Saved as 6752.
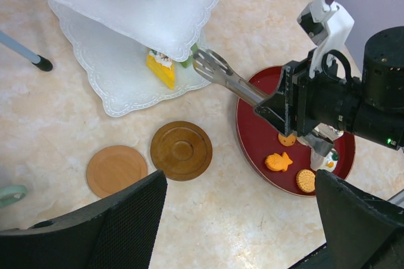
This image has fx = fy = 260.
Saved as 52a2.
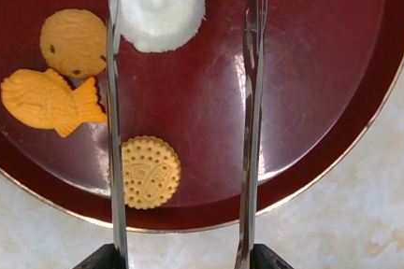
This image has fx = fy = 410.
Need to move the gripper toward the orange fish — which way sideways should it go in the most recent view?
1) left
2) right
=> 1
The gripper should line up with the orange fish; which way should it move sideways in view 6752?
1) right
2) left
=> 1
